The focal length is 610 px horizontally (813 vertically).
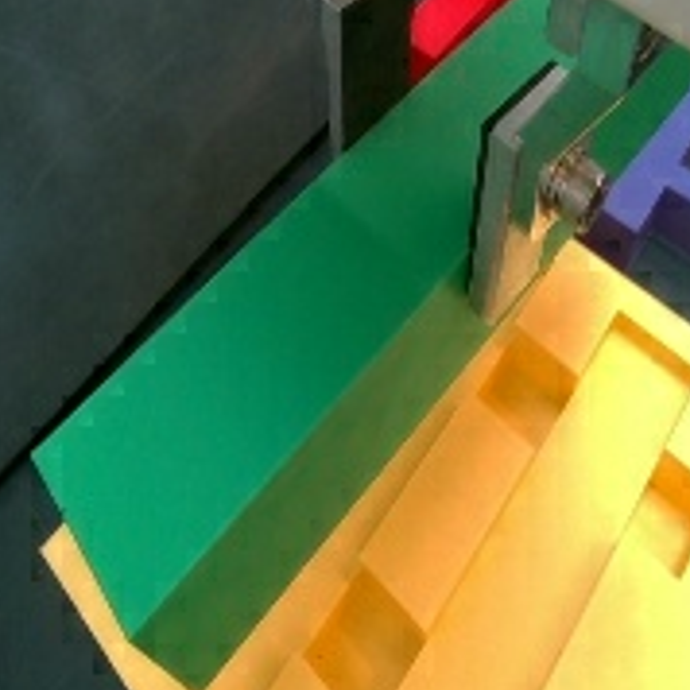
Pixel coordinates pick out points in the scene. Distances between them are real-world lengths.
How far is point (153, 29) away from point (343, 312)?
274 millimetres

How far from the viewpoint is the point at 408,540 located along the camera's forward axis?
230mm

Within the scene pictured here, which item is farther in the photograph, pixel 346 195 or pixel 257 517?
pixel 346 195

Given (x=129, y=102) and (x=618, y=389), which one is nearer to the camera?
(x=618, y=389)

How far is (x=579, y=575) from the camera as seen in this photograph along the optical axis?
22.5 cm

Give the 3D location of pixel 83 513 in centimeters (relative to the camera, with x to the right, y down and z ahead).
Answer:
(-4.6, 2.2, 11.0)

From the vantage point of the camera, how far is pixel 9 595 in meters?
0.298

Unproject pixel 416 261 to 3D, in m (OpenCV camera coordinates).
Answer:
(0.015, -0.013, 0.128)

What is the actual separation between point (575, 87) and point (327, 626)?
182mm

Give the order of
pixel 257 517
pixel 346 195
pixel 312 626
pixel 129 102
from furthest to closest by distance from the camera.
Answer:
pixel 129 102 > pixel 312 626 > pixel 346 195 > pixel 257 517

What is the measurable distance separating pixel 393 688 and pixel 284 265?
15.5 cm

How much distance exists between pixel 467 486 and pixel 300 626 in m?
0.075

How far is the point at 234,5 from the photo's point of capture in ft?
1.196

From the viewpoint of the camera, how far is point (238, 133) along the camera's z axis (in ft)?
1.211

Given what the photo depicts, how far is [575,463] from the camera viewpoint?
243 millimetres

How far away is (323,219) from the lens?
0.135m

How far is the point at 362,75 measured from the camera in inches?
5.37

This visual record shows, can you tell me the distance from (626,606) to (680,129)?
0.223 m

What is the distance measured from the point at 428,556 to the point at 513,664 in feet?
0.137

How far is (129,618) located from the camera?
0.101 m

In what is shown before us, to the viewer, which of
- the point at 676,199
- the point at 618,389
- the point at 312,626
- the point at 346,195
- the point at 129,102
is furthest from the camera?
the point at 129,102

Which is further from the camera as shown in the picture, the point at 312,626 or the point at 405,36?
the point at 312,626

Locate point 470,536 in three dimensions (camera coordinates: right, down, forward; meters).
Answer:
(0.048, 0.055, 0.228)
